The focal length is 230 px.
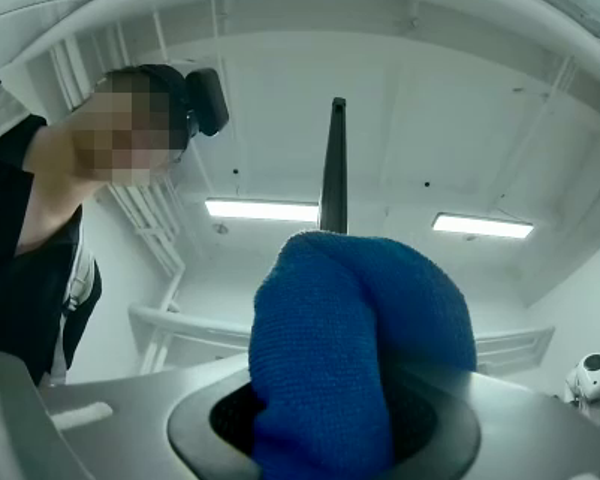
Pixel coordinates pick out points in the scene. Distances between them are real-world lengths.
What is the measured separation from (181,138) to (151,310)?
250.4 cm

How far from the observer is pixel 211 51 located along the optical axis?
1.344 metres

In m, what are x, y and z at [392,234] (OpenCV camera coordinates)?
(1.005, -0.065, 2.304)

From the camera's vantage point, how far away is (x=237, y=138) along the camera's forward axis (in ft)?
6.200

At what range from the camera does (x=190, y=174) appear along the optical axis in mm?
2225

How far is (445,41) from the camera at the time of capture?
100.7 centimetres

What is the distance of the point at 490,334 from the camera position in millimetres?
1747

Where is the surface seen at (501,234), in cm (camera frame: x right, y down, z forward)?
(177.2, -5.0, 151.7)

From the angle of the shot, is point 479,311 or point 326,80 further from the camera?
point 479,311

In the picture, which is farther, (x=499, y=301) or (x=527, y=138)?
(x=499, y=301)

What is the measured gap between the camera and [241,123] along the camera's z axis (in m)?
1.781

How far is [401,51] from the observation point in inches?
45.36

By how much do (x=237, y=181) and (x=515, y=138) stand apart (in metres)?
2.675

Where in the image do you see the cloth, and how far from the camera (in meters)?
(358, 355), 0.063 meters

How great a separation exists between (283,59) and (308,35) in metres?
0.244

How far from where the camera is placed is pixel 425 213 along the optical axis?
6.639 feet

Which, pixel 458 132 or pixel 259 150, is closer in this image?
pixel 458 132
